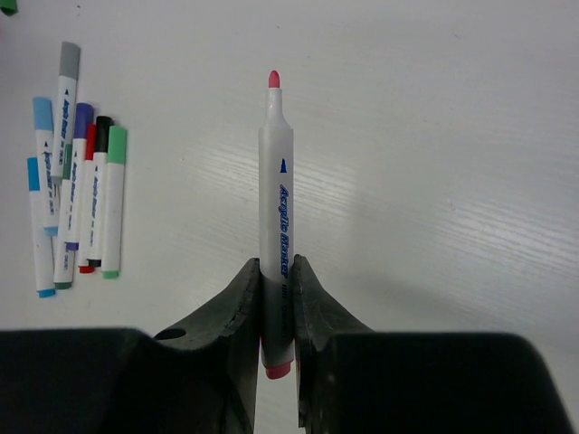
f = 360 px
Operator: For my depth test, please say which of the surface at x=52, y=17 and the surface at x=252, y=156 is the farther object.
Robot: The surface at x=52, y=17, I'd say.
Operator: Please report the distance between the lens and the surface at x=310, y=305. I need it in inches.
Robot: The camera is 3.6 inches from the surface at x=310, y=305.
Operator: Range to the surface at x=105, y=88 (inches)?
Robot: It's roughly 11.6 inches from the lens.
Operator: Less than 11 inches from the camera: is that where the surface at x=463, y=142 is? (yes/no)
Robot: Yes
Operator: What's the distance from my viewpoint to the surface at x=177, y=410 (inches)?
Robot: The depth is 1.9 inches.
